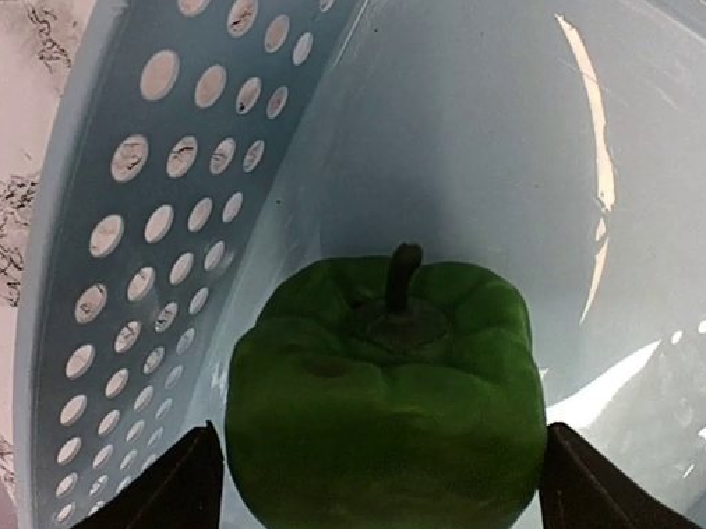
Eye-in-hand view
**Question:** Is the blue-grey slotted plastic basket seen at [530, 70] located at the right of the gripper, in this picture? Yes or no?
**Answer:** Yes.

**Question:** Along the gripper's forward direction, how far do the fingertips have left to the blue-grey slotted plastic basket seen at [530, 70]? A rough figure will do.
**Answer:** 64 millimeters.

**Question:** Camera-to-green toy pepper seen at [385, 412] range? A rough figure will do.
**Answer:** 75 millimeters.

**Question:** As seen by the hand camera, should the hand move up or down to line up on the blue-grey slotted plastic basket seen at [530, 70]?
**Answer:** Up.

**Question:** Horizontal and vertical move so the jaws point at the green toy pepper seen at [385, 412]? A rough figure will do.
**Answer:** 1 millimeter to the right, 25 millimeters up.

